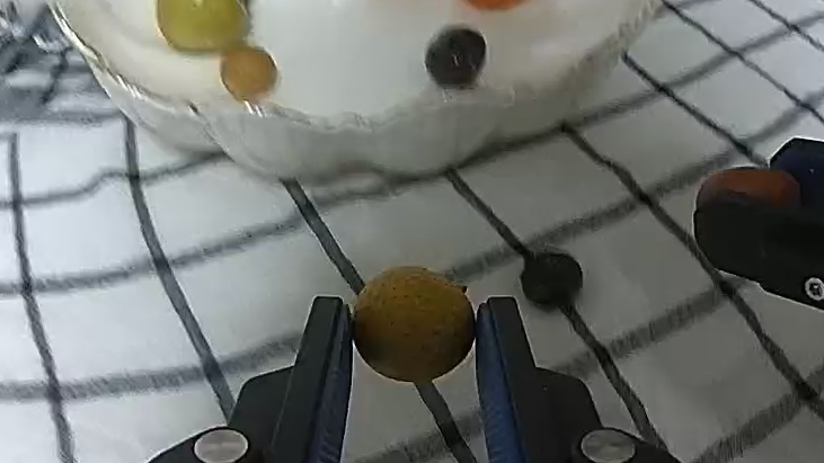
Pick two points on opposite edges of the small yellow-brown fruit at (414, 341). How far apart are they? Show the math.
Real span ≈ 2.2 cm
Edges: (414, 266), (414, 384)
Span in the image = 384 − 266 = 118 px
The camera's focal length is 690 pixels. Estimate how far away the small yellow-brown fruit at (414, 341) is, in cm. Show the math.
Distance = focal length × real span / span in the image = 690 × 2.2 / 118 = 12.9 cm
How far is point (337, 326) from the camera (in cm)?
11.1
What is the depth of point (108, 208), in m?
0.280
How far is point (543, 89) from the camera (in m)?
0.239
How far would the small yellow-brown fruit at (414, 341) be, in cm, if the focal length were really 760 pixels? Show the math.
Distance = focal length × real span / span in the image = 760 × 2.2 / 118 = 14.2 cm
